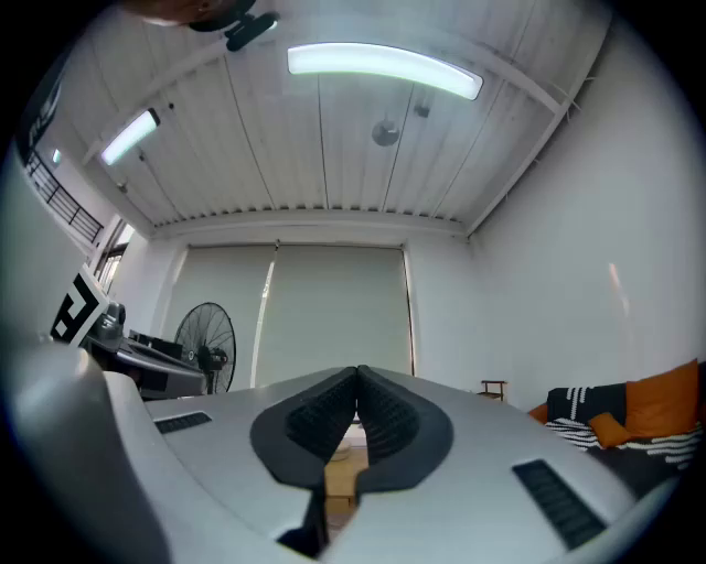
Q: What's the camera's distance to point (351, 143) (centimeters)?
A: I'd say 152.8 cm.
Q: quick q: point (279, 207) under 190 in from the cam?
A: yes
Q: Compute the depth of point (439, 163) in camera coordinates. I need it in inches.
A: 65.7 in or so.
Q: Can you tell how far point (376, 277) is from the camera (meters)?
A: I'd estimate 2.358 m.
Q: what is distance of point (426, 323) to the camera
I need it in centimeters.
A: Roughly 188.0 cm from the viewpoint.
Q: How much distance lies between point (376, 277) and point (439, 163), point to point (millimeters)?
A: Close to 1694 mm.
